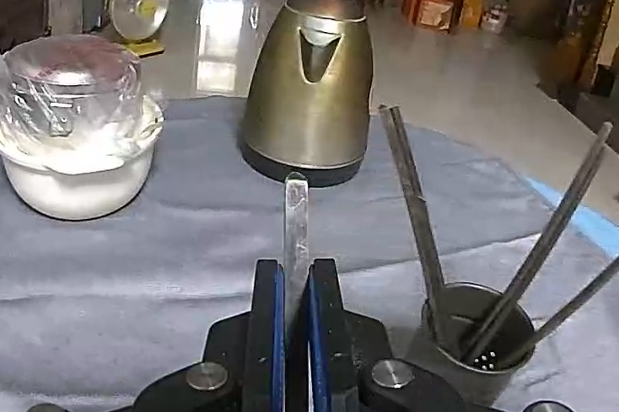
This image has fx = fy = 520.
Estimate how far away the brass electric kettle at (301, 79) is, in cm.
59.9
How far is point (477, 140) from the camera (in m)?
2.301
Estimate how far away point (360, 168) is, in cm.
66.3
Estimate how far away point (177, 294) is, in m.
0.425
